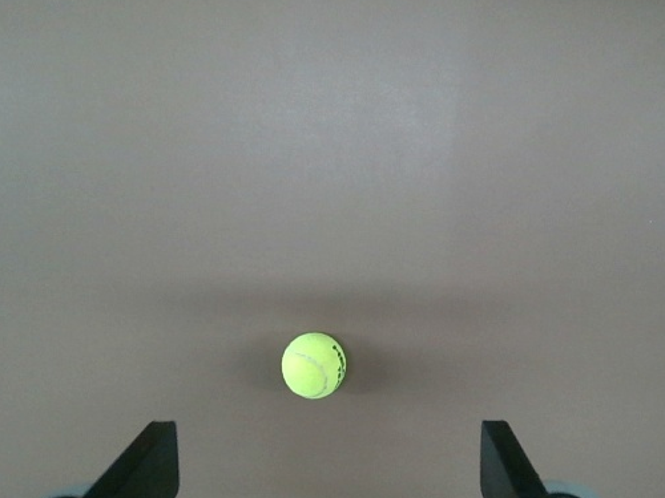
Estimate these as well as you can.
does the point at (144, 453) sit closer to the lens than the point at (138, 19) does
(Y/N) Y.
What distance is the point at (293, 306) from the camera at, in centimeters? 57.0 cm.
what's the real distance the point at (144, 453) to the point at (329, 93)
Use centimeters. 45.1 cm.
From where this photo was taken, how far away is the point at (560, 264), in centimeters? 54.2 cm.
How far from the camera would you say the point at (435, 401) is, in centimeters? 57.7 cm.
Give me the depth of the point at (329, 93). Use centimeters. 53.0 cm.
